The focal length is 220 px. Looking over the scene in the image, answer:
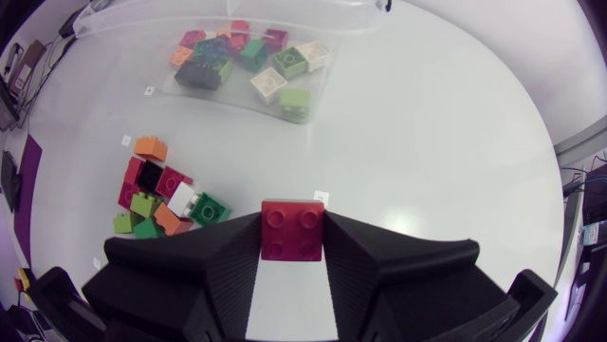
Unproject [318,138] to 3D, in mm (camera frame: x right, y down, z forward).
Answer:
(26, -25, 243)

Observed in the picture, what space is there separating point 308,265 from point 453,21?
0.595 meters

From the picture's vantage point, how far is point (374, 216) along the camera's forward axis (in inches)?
8.62

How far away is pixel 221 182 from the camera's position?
0.751 feet

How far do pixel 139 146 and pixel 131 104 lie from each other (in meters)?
0.116

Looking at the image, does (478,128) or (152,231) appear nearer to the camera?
(152,231)

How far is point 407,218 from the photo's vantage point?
218 mm

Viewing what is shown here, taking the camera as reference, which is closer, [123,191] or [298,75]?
[298,75]

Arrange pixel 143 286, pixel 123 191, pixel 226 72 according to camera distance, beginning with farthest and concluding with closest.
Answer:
pixel 123 191
pixel 226 72
pixel 143 286

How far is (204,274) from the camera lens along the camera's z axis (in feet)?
0.123

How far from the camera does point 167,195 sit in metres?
0.204

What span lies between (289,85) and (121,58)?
39.8 centimetres

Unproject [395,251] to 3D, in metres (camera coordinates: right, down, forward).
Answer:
(0.025, 0.022, 0.046)

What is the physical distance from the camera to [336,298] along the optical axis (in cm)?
7.2

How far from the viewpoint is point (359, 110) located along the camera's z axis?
0.254 meters

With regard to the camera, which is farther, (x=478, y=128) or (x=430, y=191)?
(x=478, y=128)

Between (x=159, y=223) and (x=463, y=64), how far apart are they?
53.9 centimetres

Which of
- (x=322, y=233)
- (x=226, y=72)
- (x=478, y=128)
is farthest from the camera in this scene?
(x=478, y=128)

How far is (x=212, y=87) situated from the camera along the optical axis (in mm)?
212

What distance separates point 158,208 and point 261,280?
131 mm

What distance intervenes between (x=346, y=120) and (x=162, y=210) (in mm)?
230

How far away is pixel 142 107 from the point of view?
258mm

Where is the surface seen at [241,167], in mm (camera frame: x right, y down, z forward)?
(-59, 8, 234)
